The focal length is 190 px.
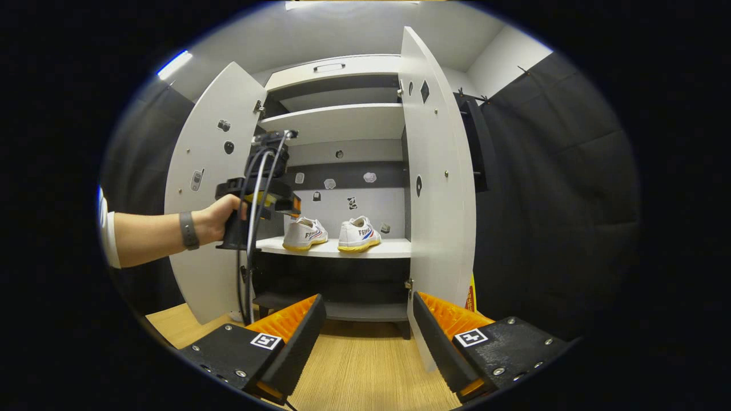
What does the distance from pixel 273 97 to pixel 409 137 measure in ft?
1.808

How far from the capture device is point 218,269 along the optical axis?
12.60 inches

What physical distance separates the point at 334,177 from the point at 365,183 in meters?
0.125

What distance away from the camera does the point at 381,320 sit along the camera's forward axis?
39.5cm

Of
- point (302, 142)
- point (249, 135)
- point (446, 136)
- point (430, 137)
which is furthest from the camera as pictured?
point (302, 142)

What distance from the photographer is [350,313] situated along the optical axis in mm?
419

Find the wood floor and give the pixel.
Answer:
(365, 371)

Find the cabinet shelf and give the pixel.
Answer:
[393,246]

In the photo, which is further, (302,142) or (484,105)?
(484,105)

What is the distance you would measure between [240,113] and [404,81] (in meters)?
0.469

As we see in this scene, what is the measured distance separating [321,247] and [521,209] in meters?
0.925

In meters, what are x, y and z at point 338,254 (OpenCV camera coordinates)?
(-0.063, 0.117, 0.411)

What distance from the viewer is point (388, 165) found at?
2.265 feet

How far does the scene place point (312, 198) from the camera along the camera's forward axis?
0.704 m

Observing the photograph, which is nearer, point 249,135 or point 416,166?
point 416,166

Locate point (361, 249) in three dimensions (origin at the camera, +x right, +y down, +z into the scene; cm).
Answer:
(-1.0, 10.0, 39.8)

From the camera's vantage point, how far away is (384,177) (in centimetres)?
69.1

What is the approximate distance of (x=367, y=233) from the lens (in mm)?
415

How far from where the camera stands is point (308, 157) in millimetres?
707
